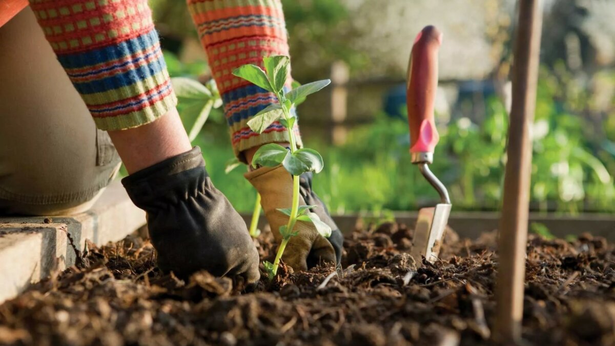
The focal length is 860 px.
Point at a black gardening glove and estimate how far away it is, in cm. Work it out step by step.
Location: (191, 219)
Edge pixels: (147, 167), (248, 283)
Size in the image = √((248 − 147)² + (283 − 167)²) = 154 px
Real size ≈ 14.0 cm
Depth = focal length × real size / size in the image = 860 × 14.0 / 154 = 78.2 cm
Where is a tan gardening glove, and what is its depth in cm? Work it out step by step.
Location: (282, 199)
Edge pixels: (259, 168), (316, 264)
Size in the image = √((316 − 259)² + (264 − 168)²) = 112 px
Real size ≈ 11.8 cm
Depth = focal length × real size / size in the image = 860 × 11.8 / 112 = 90.6 cm
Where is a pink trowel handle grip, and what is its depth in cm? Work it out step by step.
Location: (423, 90)
Edge pixels: (421, 152), (425, 26)
Size in the image = √((425 − 421)² + (152 − 26)²) = 126 px
Real size ≈ 13.9 cm
Depth = focal length × real size / size in the image = 860 × 13.9 / 126 = 94.9 cm
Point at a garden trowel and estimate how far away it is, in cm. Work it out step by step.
Location: (426, 140)
Edge pixels: (422, 29), (430, 260)
Size in the image = √((430 − 422)² + (260 − 29)²) = 231 px
Real size ≈ 25.6 cm
Depth = focal length × real size / size in the image = 860 × 25.6 / 231 = 95.3 cm
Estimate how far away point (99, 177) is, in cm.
100.5
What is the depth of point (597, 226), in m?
1.402
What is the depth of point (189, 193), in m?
0.785
